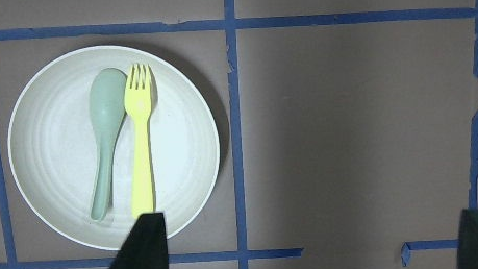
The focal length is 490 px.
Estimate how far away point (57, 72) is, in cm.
45.8
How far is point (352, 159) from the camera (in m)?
0.493
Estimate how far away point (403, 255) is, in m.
0.510
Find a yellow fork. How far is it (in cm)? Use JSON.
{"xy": [139, 81], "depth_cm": 46.5}
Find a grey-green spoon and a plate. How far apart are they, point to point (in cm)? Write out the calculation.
Grey-green spoon: pixel (106, 94), depth ~ 46.6 cm
Plate: pixel (51, 136), depth ~ 48.2 cm
Gap in the image plane ~ 7.3 cm
Depth gap = 48.2 - 46.6 = 1.6 cm
Straight-line distance = sqrt(gap in the image plane**2 + depth gap**2) = sqrt(7.3**2 + 1.6**2) = 7.5 cm
